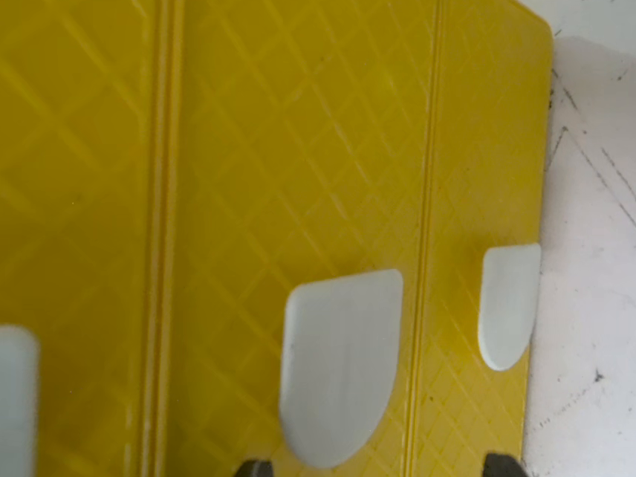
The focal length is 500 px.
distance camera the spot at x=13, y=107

6.9 centimeters.

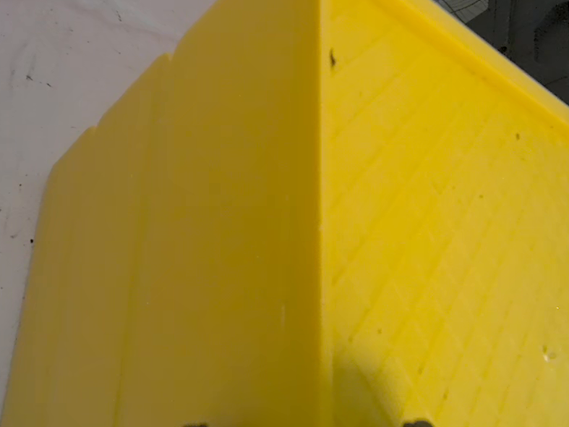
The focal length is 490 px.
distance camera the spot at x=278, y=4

11.3 centimeters.

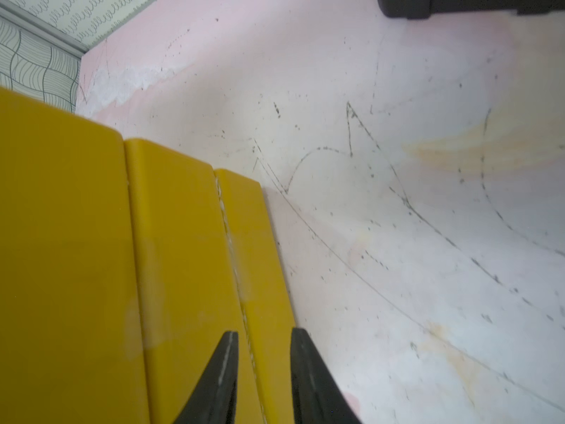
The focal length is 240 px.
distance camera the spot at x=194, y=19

35.5 centimeters.

